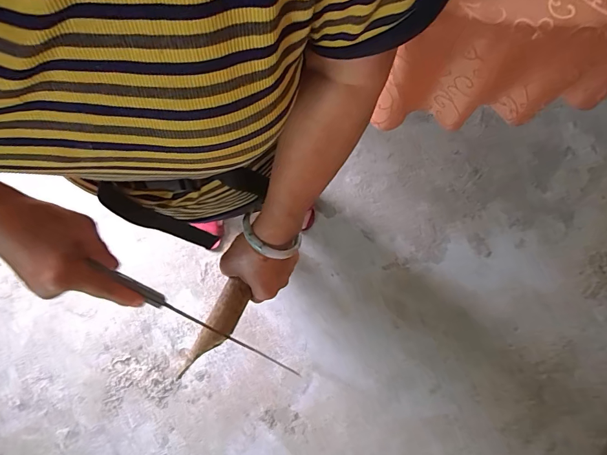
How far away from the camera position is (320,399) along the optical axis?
1240 millimetres

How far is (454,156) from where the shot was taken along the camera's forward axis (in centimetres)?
139.6

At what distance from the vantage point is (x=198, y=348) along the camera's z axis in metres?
0.437

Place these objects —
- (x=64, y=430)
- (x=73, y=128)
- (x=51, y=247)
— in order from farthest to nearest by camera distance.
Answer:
(x=64, y=430) → (x=51, y=247) → (x=73, y=128)

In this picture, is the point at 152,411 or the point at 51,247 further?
the point at 152,411

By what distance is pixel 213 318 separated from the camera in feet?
1.454

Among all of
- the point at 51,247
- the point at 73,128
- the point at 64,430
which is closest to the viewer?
the point at 73,128

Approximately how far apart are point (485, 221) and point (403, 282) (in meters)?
0.381

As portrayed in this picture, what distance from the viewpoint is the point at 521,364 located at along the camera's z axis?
1.286m

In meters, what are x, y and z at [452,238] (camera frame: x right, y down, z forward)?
(0.548, 0.040, 1.358)

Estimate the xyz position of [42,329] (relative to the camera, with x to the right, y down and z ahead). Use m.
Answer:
(-0.888, 0.347, 1.256)

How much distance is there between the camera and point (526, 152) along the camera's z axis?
141.0 cm

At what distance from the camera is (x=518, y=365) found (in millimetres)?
1289

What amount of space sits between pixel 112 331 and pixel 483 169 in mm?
1456

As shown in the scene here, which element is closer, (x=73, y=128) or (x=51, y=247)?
(x=73, y=128)

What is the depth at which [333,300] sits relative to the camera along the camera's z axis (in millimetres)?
1314

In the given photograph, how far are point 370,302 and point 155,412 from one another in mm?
816

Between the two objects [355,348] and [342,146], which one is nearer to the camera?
[342,146]

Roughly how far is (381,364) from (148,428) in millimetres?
806

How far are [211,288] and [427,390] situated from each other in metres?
0.807

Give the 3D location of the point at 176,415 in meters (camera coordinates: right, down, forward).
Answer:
(-0.421, 0.628, 1.228)

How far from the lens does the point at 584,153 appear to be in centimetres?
140.4
